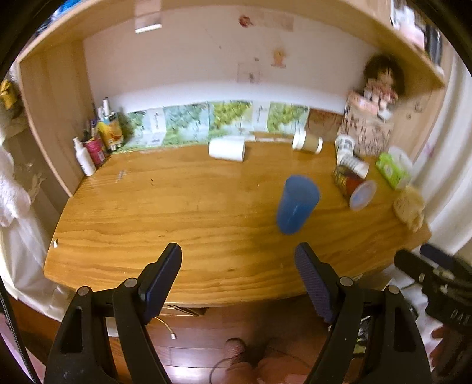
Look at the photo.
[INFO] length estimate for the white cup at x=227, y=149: 0.09 metres.
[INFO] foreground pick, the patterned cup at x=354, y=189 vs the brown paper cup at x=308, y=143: The patterned cup.
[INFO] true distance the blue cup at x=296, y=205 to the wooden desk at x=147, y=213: 0.30 metres.
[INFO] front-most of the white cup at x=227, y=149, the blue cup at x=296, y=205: The blue cup.
